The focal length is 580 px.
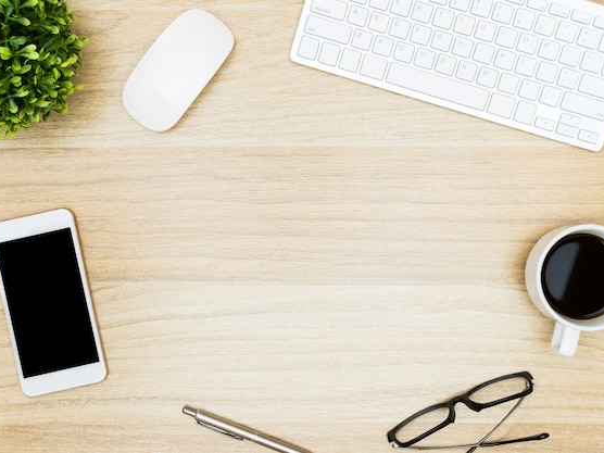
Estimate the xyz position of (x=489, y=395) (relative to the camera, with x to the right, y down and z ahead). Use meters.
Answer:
(0.22, 0.20, 0.67)

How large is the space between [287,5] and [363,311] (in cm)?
36

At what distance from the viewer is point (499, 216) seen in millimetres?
657

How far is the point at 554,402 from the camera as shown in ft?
2.16

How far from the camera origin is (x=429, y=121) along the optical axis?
2.15ft

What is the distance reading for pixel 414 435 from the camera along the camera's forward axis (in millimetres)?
670

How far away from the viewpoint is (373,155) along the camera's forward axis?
663 millimetres

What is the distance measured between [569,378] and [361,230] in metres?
0.29

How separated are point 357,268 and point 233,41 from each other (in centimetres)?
29

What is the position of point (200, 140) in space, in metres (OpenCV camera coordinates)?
(-0.12, -0.10, 0.67)

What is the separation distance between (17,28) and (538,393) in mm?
681

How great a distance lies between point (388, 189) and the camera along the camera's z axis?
0.66 meters

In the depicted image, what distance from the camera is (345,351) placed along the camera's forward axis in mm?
665

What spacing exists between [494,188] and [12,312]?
567mm

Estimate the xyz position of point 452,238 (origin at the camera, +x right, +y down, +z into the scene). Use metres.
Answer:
(0.17, 0.01, 0.66)

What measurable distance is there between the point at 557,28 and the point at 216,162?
1.34ft

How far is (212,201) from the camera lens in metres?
0.67

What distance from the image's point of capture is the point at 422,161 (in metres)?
0.66
